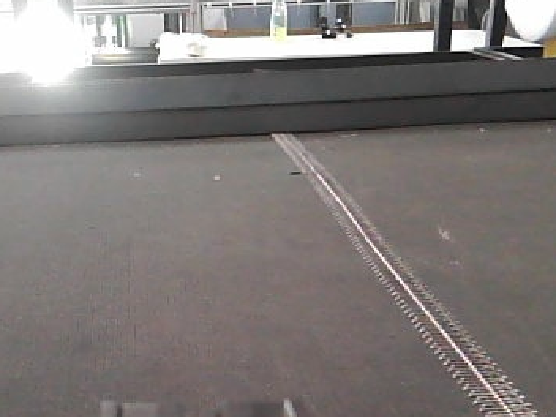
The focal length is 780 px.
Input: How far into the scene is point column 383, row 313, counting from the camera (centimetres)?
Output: 52.8
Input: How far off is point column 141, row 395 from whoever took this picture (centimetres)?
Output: 41.8
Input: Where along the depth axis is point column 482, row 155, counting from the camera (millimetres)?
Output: 932
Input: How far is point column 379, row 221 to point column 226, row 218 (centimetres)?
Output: 13.7
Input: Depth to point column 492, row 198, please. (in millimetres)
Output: 777
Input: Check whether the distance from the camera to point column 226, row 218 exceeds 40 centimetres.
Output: Yes
